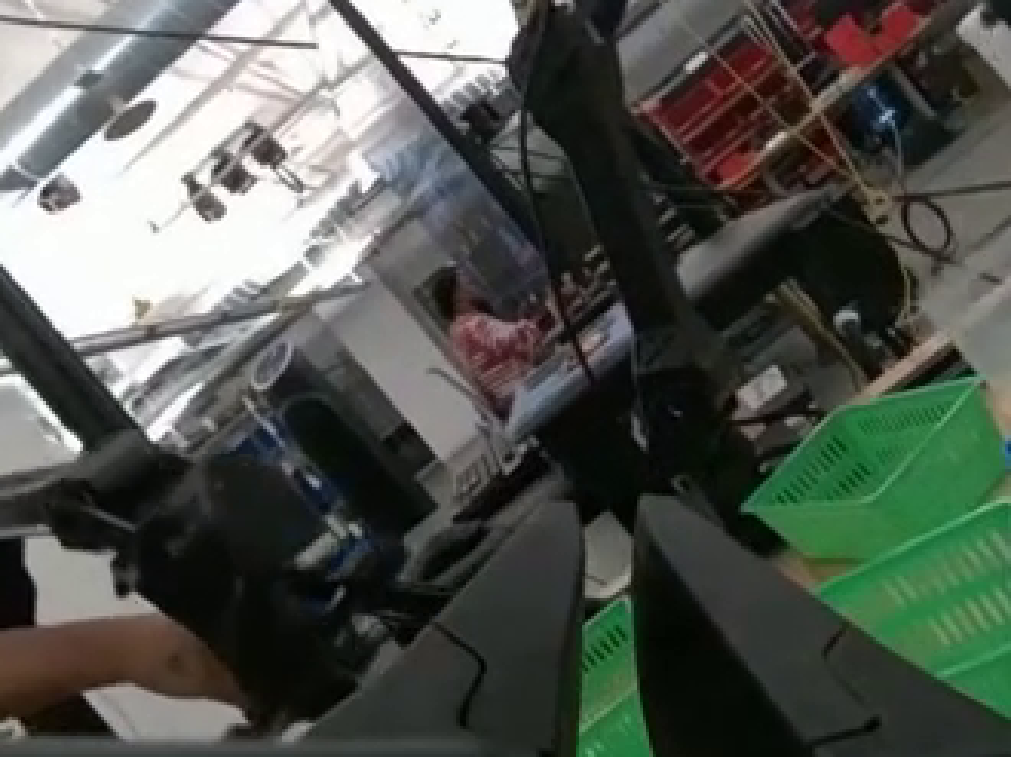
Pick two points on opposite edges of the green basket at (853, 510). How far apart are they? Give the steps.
True span ≈ 15.5 cm
Edge pixels: (771, 523), (992, 418)
Span in pixels = sqrt((992 - 771)^2 + (523 - 418)^2) = 245 px
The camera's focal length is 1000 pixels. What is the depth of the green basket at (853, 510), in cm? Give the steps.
Depth = focal length * true span / span in pixels = 1000 * 15.5 / 245 = 63.3 cm
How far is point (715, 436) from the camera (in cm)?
76.1
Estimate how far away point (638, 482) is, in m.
1.262
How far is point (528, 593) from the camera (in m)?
0.080
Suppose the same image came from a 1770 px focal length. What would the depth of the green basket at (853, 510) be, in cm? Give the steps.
Depth = focal length * true span / span in pixels = 1770 * 15.5 / 245 = 112.0 cm
